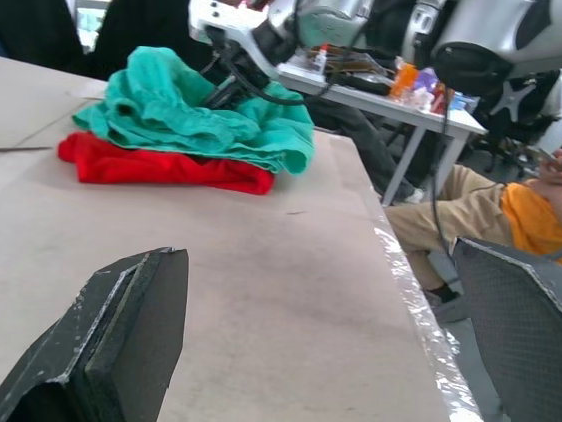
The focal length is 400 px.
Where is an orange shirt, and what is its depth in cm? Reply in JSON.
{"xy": [537, 232], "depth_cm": 118.7}
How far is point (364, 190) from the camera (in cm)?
47.7
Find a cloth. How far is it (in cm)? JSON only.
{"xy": [102, 162], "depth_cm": 32.9}
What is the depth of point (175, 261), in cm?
8.8
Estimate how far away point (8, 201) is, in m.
0.29
